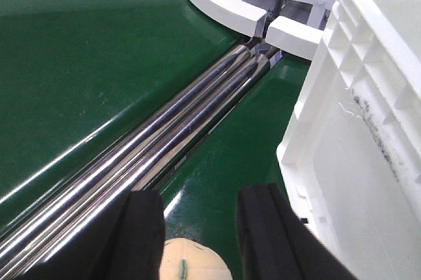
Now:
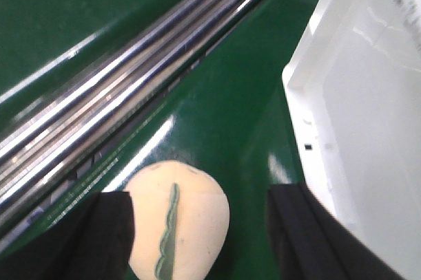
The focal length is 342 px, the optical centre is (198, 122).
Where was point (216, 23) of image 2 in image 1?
[216, 106]
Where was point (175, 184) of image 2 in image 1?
[183, 261]
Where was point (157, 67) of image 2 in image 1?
[165, 148]
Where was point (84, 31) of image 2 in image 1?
[101, 118]
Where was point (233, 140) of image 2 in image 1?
[235, 214]
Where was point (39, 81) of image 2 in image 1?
[61, 165]
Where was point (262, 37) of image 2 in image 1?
[258, 117]
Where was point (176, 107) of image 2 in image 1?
[182, 185]
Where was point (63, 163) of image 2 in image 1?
hidden
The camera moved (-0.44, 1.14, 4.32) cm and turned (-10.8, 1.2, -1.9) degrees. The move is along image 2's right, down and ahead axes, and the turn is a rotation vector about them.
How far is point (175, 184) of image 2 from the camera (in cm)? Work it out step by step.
Same point in image 1: (183, 261)
Lens distortion: small
Without the rotation = (183, 261) rotated by (10.8, -1.2, 1.9) degrees = (174, 190)
Shift in y = 190 - 184 = 6 px, too small to triangulate
Depth by eye ≈ 24.2 cm
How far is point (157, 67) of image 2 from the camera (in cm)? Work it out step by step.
Same point in image 1: (165, 148)
Lens distortion: small
Without the rotation = (165, 148) rotated by (10.8, -1.2, 1.9) degrees = (158, 82)
Shift in y = 82 - 67 = 15 px
Pixels from centre = 82 - 122 = -40 px
Depth = (focal length * move down - pixels from centre * move ahead) / shift = (342 * 1.14 - (-40) * 4.32) / 15 = (389.88 - (-172.8)) / 15 = 562.68 / 15 = 37.5 cm
